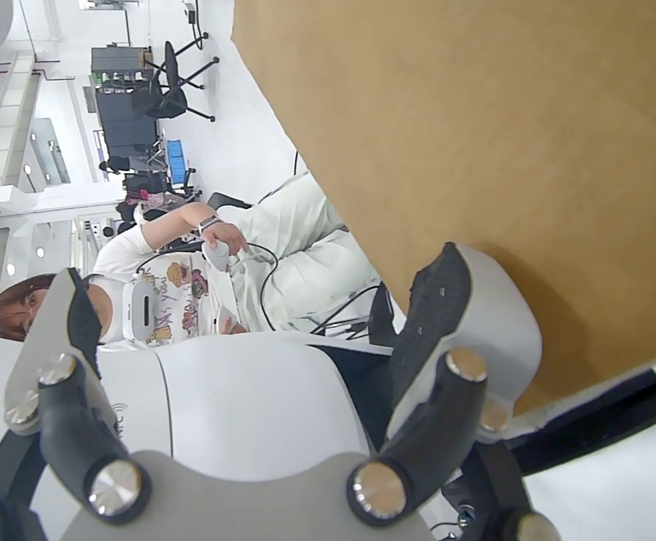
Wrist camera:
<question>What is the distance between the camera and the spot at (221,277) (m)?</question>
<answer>0.98 meters</answer>
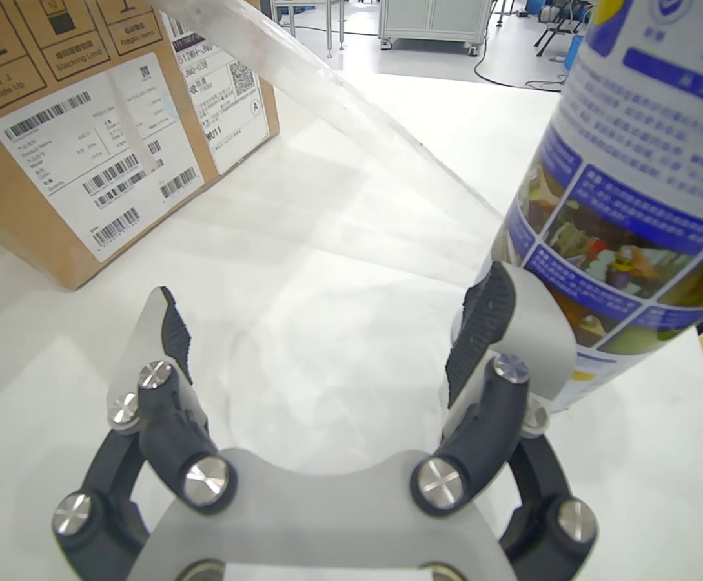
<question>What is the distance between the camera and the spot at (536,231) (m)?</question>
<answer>0.09 meters</answer>
